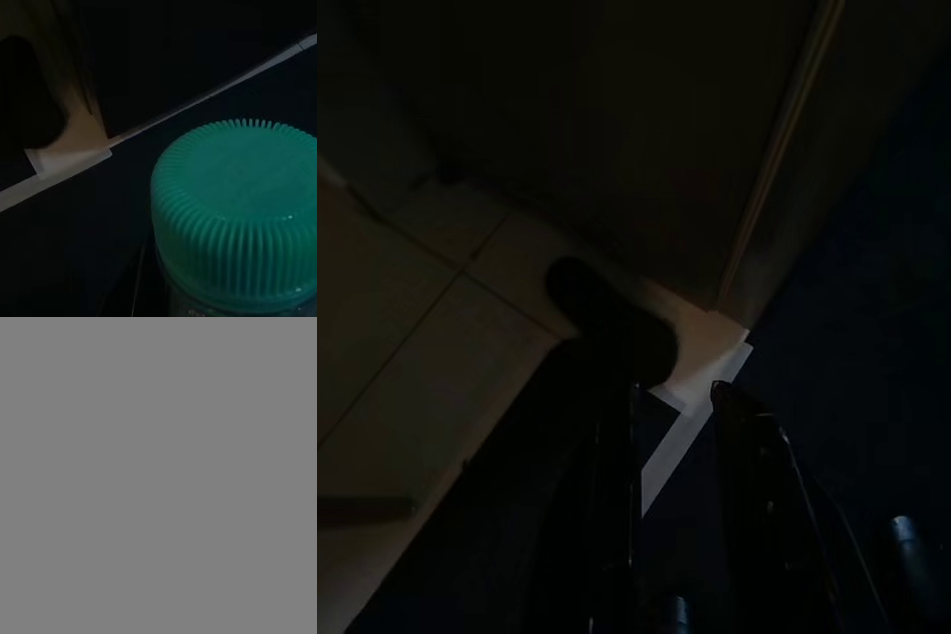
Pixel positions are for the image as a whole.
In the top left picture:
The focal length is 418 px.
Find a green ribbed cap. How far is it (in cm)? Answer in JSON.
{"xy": [249, 213], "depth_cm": 6.2}
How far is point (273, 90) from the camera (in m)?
0.631
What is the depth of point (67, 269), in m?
0.527
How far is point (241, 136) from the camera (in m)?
0.075
